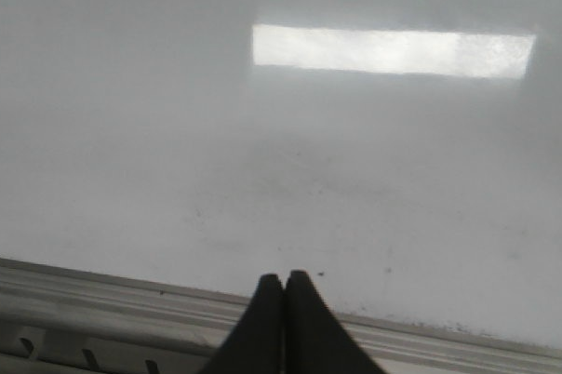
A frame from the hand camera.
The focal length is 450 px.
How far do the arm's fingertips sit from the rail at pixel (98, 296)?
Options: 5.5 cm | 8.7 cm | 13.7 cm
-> 8.7 cm
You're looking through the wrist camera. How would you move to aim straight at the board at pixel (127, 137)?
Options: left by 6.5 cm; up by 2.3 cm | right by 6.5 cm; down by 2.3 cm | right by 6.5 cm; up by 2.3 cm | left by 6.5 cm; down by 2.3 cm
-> left by 6.5 cm; up by 2.3 cm
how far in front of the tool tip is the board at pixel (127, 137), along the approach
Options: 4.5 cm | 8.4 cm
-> 8.4 cm
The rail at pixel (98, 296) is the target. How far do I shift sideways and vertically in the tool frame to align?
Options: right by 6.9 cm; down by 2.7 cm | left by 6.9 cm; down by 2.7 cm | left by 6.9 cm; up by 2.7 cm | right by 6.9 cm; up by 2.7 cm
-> left by 6.9 cm; down by 2.7 cm
